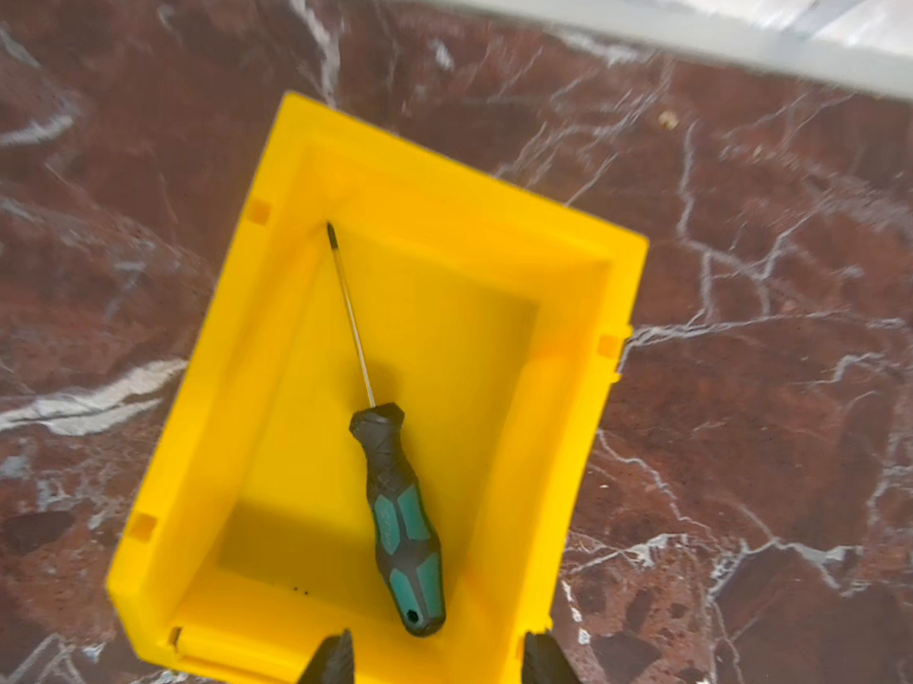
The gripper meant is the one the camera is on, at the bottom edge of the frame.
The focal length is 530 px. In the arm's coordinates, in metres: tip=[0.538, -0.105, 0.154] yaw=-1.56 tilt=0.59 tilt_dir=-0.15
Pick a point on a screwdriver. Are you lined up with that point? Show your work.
Screwdriver: at (406, 543)
Where the gripper would land: (401, 545)
Offset right in the image: about 0.003 m
Offset up in the image: about 0.001 m
Image right, in the arm's axes = (cos(yaw), sin(yaw)) = (cos(-1.56), sin(-1.56)) = (0.011, -1.000)
Image up, in the arm's axes = (-sin(yaw), cos(yaw)) = (1.000, 0.011)
Move = offset right * image right + offset up * image up = 0.003 * (0.011, -1.000) + 0.001 * (1.000, 0.011) = (0.001, -0.003) m
New position = tip + move = (0.538, -0.105) + (0.001, -0.003) = (0.539, -0.108) m
Length of the move = sqrt(0.001^2 + (-0.003)^2) = 0.003 m
Lined up (within 0.02 m)? 0.003 < 0.02, so yes
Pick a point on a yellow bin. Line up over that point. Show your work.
Yellow bin: at (248, 580)
Where the gripper would land: (401, 545)
Offset right in the image: about -0.060 m
Offset up in the image: about -0.016 m
Image right, in the arm's axes = (cos(yaw), sin(yaw)) = (cos(-1.56), sin(-1.56)) = (0.011, -1.000)
Image up, in the arm's axes = (-sin(yaw), cos(yaw)) = (1.000, 0.011)
Move = offset right * image right + offset up * image up = -0.060 * (0.011, -1.000) + (-0.016) * (1.000, 0.011) = (-0.017, 0.060) m
New position = tip + move = (0.538, -0.105) + (-0.017, 0.060) = (0.521, -0.045) m
Length of the move = sqrt((-0.017)^2 + 0.060^2) = 0.062 m
Lined up to begin with (within 0.02 m)? 0.062 >= 0.02, so no
